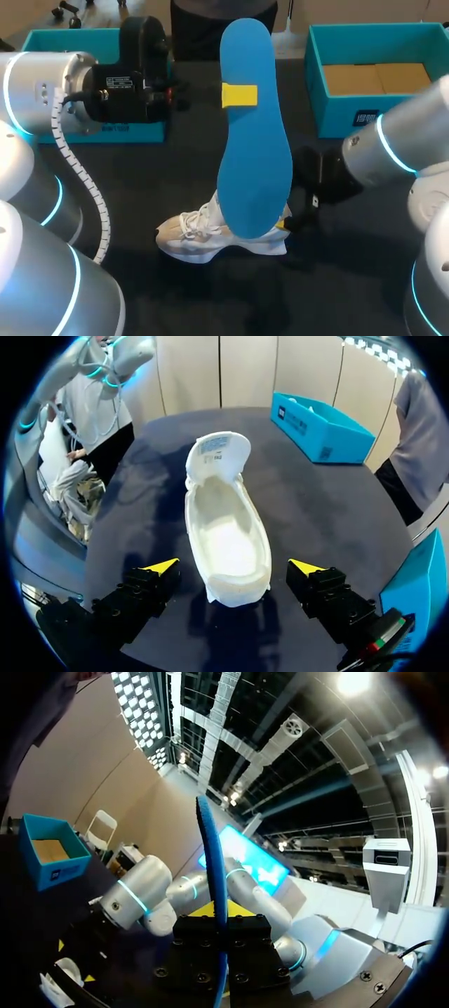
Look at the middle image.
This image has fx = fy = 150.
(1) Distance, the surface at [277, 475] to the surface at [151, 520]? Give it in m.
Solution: approximately 0.307 m
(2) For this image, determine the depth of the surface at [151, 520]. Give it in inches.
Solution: approximately 10.6 in
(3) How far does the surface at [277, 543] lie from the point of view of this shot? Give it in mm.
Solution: approximately 245 mm
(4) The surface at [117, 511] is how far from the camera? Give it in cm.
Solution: approximately 28.1 cm
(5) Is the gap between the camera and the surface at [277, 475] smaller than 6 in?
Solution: nope
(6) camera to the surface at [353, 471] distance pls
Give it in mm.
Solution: approximately 382 mm
